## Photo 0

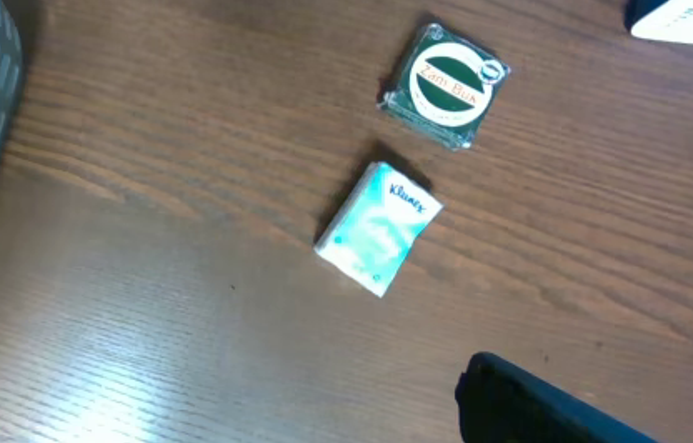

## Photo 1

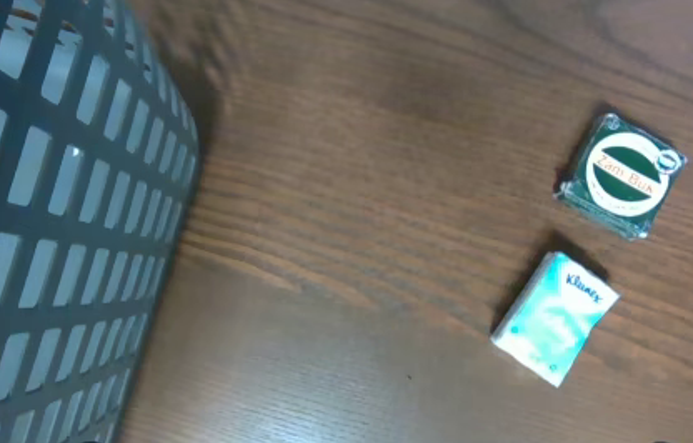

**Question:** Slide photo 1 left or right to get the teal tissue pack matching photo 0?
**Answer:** left

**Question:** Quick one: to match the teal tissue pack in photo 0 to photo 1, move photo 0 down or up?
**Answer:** down

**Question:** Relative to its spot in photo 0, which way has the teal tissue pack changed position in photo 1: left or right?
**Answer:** right

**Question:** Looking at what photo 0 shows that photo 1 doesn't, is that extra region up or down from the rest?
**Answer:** down

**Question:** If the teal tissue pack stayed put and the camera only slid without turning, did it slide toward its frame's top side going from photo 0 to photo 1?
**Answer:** yes

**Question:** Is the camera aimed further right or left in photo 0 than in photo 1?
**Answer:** right

